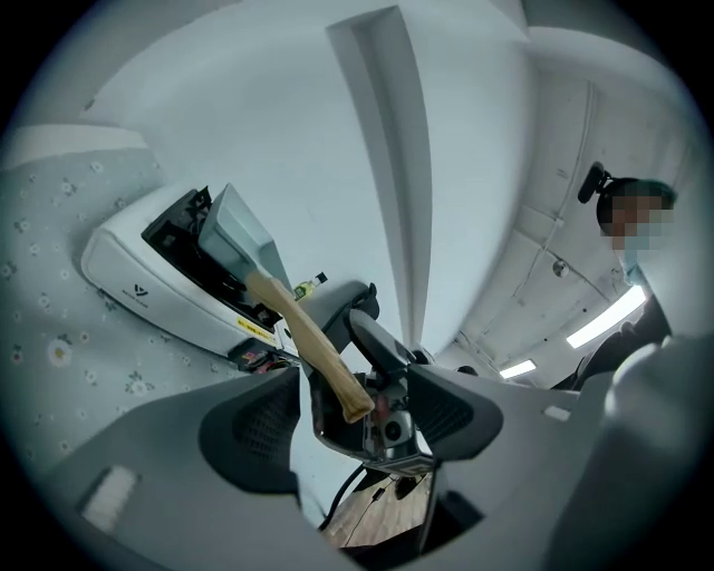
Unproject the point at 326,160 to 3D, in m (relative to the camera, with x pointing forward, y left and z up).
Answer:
(0.454, 0.094, 0.394)

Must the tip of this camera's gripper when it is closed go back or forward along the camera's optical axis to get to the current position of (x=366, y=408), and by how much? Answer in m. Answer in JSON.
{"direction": "back", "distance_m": 0.029}

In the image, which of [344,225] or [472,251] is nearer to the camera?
[344,225]

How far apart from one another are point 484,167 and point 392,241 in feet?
2.099

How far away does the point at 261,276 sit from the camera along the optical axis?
16.0 cm

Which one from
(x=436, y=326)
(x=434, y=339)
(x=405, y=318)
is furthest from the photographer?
(x=434, y=339)

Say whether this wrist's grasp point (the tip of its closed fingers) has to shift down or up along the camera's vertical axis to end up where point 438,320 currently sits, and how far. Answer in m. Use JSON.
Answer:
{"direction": "down", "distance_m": 0.347}

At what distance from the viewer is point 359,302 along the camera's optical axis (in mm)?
812

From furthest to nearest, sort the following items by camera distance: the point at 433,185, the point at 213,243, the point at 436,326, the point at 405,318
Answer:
the point at 436,326 > the point at 405,318 > the point at 433,185 > the point at 213,243

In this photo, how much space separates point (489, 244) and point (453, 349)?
3.697 metres

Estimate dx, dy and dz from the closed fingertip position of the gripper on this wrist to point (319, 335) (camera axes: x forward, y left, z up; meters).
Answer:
(0.012, 0.035, 0.016)

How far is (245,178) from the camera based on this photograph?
1.224 ft

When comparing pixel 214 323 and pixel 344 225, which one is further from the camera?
pixel 344 225

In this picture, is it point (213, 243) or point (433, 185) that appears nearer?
point (213, 243)

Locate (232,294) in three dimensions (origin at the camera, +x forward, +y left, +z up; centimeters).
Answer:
(19.4, 16.3, -1.3)

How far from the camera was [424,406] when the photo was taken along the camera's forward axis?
69 millimetres

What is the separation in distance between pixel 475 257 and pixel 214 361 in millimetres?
1673

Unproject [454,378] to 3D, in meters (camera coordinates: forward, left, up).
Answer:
(0.062, -0.043, -0.041)

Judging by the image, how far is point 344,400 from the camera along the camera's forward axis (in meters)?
0.086

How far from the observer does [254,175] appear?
1.251ft

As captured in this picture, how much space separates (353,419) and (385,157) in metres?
0.729

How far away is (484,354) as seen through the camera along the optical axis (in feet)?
11.087

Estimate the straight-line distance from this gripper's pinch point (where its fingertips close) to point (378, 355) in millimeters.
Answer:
18

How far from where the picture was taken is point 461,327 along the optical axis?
335.8 cm

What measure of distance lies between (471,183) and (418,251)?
0.446 m

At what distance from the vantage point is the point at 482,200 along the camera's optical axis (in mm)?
802

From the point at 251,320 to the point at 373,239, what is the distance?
655 millimetres
